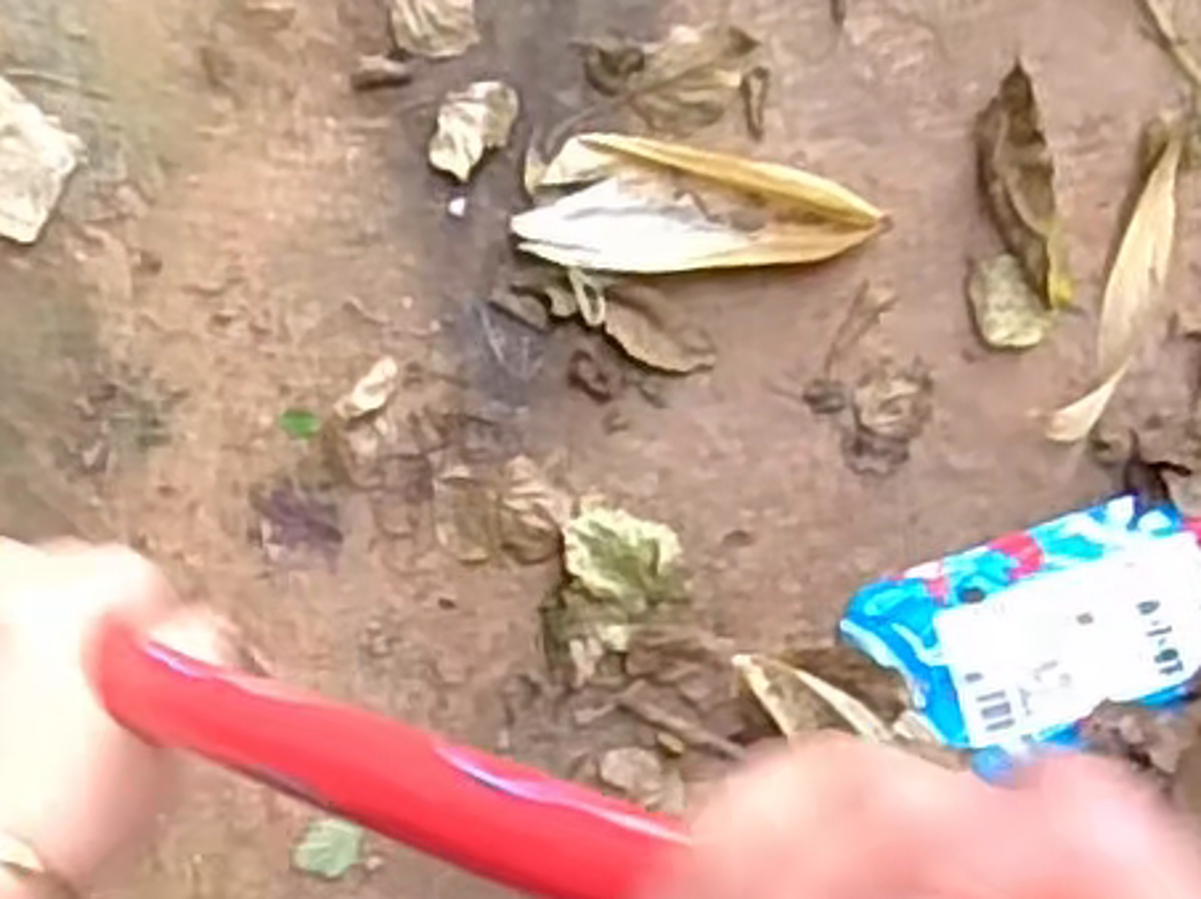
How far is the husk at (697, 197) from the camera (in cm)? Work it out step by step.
Endpoints: (537, 181), (886, 226)
Actual size ≈ 20.2 cm
Apparent size = √((886 − 537)² + (226 − 181)²) = 352 px
Focal length ≈ 1610 px
Distance = focal length × actual size / apparent size = 1610 × 20.2 / 352 = 92.4 cm
